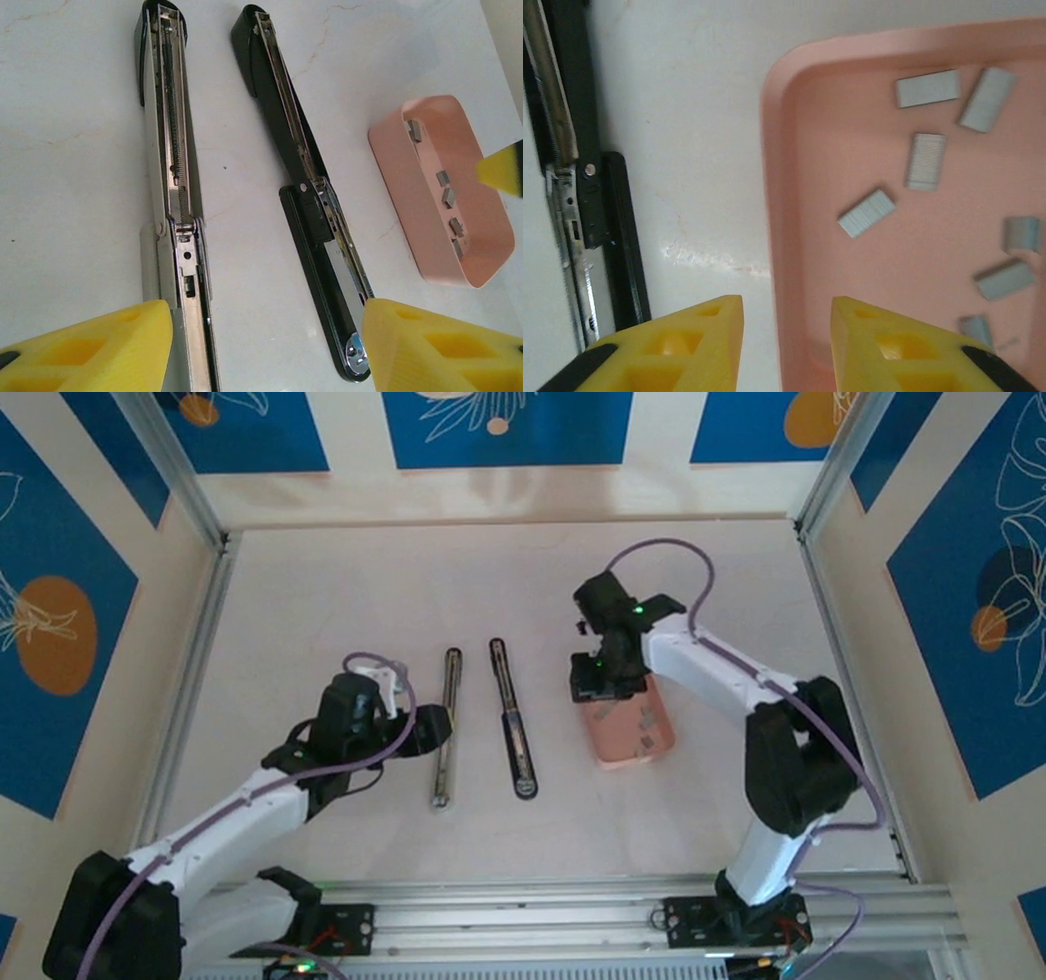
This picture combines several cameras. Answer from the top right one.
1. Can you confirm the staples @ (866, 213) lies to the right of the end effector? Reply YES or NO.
YES.
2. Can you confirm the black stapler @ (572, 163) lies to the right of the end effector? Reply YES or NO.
NO.
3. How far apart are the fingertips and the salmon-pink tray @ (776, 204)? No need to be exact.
About 5 cm from the salmon-pink tray @ (776, 204).
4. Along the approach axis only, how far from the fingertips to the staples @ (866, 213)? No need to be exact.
7 cm more.
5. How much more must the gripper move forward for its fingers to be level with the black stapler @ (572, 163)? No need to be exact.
Approximately 8 cm.
